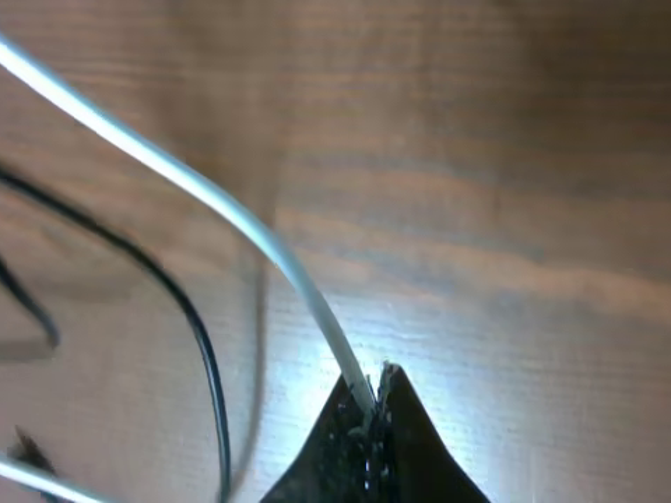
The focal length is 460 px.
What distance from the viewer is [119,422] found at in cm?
22.8

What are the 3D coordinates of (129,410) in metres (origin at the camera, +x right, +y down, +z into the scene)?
(-0.100, 0.077, 0.225)

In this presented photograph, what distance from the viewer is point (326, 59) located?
173 mm

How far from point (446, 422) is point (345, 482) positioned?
140 mm

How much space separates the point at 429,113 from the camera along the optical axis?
165mm

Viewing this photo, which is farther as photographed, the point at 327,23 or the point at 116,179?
the point at 116,179

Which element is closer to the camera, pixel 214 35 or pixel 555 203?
pixel 555 203

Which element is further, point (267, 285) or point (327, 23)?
point (267, 285)

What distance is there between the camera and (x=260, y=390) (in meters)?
0.203

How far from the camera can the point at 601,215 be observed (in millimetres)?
154

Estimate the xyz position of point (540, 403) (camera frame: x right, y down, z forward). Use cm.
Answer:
(7.9, 5.8, 17.0)

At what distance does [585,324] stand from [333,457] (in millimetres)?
136

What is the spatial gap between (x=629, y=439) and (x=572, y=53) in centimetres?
14.2

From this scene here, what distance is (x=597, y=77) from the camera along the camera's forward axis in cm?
14.8

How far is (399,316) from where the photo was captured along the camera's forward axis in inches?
7.10

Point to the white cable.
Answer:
[197, 189]

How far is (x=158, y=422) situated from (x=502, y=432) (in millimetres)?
158

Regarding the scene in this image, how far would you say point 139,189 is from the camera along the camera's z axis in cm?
20.5
